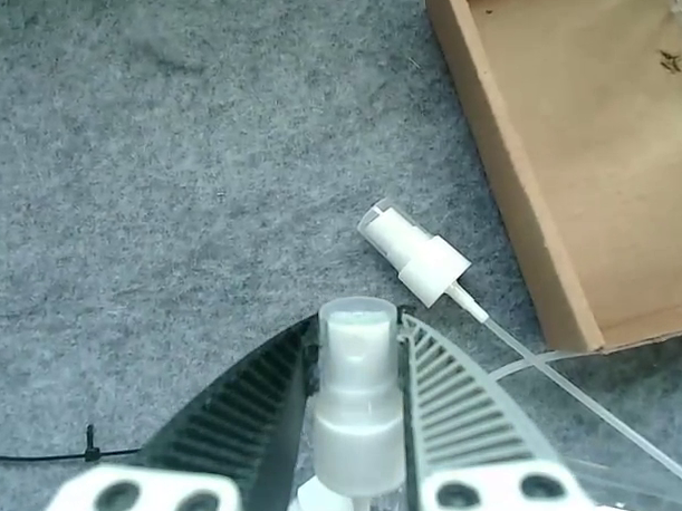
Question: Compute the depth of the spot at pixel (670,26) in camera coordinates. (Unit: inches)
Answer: 7.8 in

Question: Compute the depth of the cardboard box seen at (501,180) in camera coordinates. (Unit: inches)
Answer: 6.9 in

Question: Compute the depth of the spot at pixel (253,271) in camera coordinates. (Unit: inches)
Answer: 8.1 in

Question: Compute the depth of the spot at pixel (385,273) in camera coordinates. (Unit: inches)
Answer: 7.8 in

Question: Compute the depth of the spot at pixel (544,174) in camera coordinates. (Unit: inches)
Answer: 7.7 in

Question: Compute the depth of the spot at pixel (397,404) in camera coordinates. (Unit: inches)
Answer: 4.9 in

